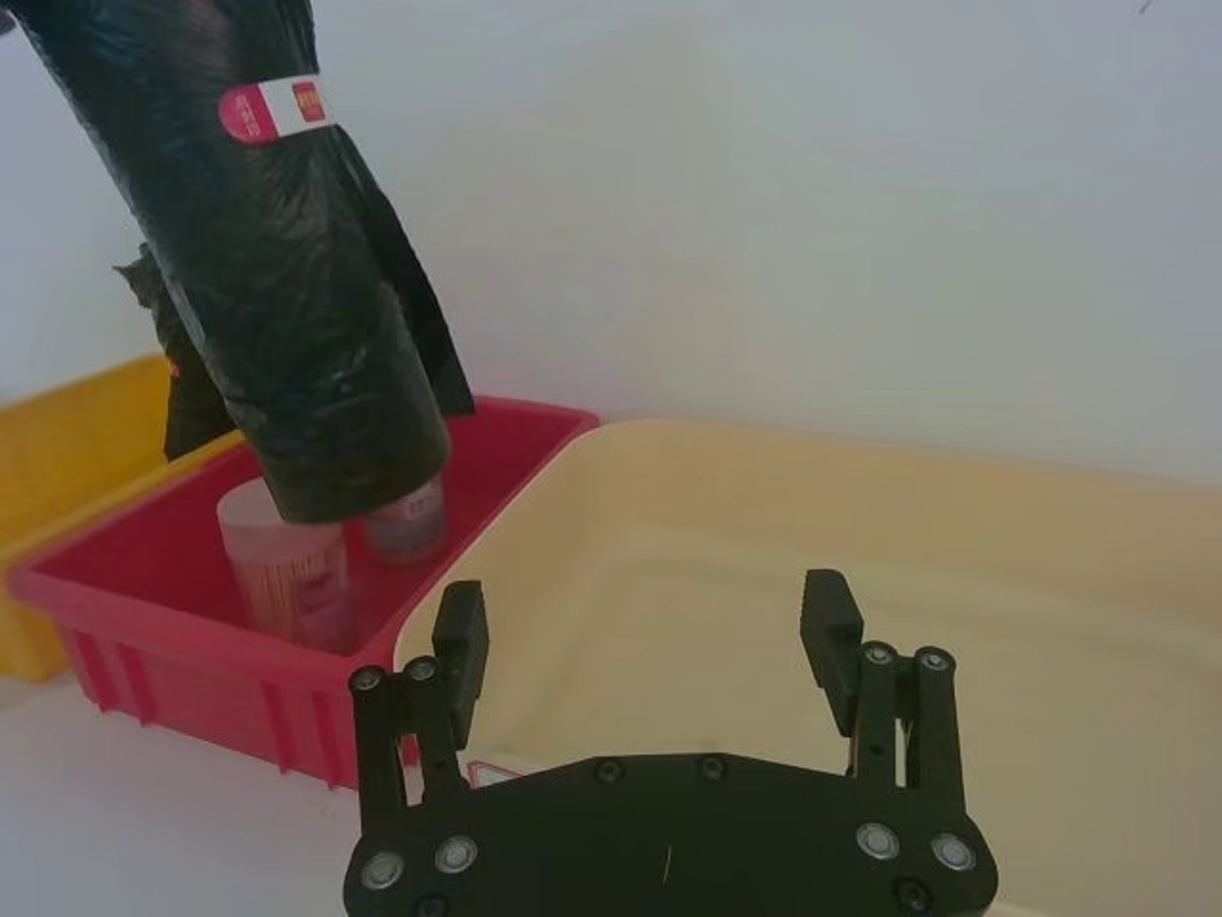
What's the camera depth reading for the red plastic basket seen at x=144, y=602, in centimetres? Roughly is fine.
The camera is separated from the red plastic basket seen at x=144, y=602 by 29 cm.

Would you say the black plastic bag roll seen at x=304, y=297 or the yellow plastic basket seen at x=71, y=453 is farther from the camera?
Of the black plastic bag roll seen at x=304, y=297 and the yellow plastic basket seen at x=71, y=453, the more distant from the viewpoint is the yellow plastic basket.

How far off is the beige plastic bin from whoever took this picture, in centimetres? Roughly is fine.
Seen from the camera, the beige plastic bin lies at a depth of 41 cm.

